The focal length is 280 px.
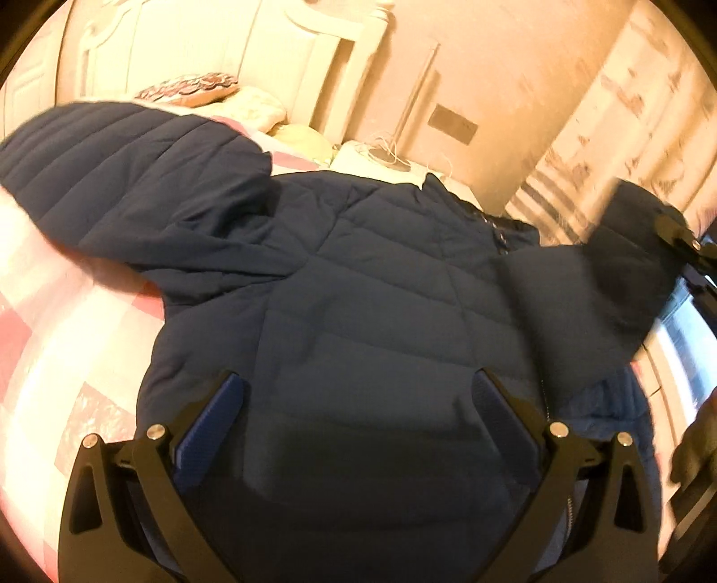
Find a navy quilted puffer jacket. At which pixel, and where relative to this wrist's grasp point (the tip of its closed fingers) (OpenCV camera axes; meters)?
[368, 287], offset (0.008, -0.039, 0.049)

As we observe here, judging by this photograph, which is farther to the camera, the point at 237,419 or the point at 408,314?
the point at 408,314

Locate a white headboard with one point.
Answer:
(251, 58)

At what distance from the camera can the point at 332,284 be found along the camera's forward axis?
171 mm

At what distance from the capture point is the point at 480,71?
0.65 m

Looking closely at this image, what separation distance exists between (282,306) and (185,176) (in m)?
0.11

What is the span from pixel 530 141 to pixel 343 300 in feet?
3.60

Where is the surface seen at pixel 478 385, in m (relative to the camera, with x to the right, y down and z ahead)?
(0.051, 0.038, 0.104)

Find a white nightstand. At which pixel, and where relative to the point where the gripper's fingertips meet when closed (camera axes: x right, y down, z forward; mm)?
[360, 163], offset (11, -421, 625)

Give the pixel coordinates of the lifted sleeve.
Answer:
(628,251)

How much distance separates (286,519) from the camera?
0.08m

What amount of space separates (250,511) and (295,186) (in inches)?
9.19

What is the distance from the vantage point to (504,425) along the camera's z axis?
0.259 feet

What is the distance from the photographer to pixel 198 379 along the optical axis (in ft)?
0.34

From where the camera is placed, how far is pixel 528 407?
7.6 centimetres

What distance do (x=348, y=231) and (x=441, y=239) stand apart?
3.83 inches

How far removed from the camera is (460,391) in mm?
150

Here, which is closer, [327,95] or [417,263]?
[417,263]

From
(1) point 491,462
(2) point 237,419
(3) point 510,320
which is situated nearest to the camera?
(2) point 237,419

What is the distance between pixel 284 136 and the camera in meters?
0.71

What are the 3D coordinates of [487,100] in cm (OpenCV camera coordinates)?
(46.5, -68.8, 72.2)
